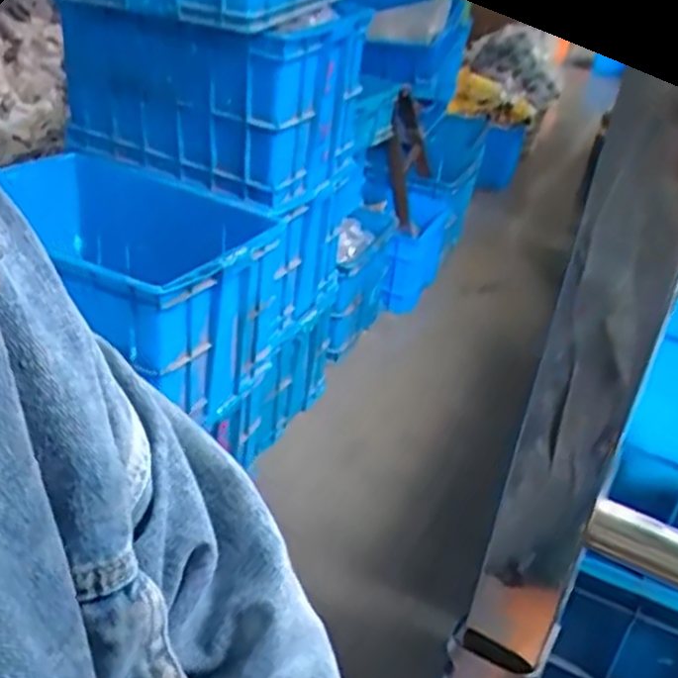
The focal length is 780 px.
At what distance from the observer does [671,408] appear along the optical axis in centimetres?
98.7

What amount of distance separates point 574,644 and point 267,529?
860mm

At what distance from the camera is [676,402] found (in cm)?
96.3

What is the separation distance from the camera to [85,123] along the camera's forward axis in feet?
5.252

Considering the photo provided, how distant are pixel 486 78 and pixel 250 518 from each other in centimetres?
176.9

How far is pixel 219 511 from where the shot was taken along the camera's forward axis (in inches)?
13.55

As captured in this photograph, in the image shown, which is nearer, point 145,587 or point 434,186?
point 145,587

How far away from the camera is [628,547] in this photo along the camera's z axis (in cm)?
26.8

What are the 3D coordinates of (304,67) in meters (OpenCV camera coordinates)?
(-0.058, -0.451, 1.314)

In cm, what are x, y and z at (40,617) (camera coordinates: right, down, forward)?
(-8.1, 7.5, 20.7)

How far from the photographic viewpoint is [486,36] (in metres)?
1.929

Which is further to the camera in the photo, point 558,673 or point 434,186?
point 434,186

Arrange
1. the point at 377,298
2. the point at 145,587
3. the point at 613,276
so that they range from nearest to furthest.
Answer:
the point at 145,587, the point at 613,276, the point at 377,298

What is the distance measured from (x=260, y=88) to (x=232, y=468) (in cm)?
105.8

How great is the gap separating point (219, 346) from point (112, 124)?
1.622ft

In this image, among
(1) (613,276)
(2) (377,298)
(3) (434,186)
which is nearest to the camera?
(1) (613,276)

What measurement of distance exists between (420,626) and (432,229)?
3.360 feet

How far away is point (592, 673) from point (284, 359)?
1072 millimetres

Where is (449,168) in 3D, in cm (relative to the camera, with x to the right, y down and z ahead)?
(29.4, -45.2, 210.0)

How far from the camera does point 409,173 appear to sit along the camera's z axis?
205.3cm

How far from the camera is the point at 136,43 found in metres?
1.382

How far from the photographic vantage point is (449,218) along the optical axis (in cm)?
212.5

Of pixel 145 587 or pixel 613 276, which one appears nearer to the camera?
pixel 145 587
